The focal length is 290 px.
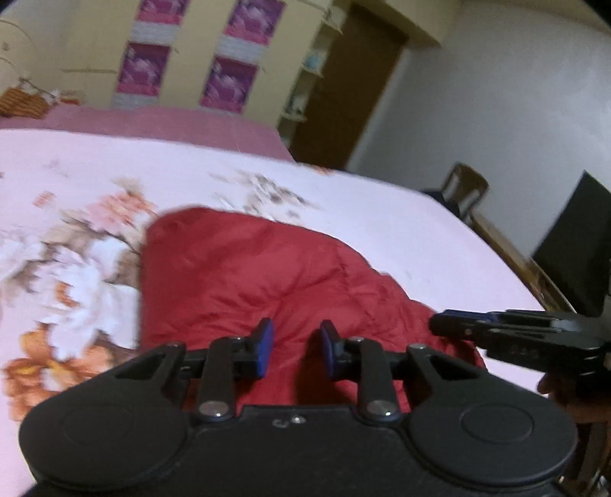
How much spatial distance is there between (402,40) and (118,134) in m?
3.049

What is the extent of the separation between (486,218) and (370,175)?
1532mm

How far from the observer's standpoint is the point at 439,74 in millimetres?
2212

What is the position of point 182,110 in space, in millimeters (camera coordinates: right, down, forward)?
(-802, -1010, 1625)

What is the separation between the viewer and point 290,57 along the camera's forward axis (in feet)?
6.381

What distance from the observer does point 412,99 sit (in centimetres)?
255.8

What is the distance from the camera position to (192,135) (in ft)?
4.209

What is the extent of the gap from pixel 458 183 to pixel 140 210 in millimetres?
2388

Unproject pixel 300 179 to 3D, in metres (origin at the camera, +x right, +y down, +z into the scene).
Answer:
(-0.004, -0.161, 0.557)

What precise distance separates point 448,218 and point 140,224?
0.808 metres

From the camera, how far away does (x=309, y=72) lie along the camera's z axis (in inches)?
90.72

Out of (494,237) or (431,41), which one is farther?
(431,41)

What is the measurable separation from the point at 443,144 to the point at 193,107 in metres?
2.193

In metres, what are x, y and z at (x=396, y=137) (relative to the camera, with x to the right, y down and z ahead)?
(1.008, -1.318, 2.774)

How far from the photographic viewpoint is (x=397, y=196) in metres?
0.715

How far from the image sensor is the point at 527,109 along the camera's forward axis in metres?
1.454

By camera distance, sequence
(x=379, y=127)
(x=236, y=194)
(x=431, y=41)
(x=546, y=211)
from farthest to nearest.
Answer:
(x=379, y=127) > (x=431, y=41) > (x=546, y=211) > (x=236, y=194)

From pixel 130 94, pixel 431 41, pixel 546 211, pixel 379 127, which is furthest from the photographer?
pixel 379 127

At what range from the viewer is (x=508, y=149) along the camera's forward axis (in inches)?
65.67

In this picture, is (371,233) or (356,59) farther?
(356,59)

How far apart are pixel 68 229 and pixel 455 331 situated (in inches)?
15.40

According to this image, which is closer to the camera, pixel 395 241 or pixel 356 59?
pixel 395 241

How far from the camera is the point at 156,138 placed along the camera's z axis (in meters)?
1.124
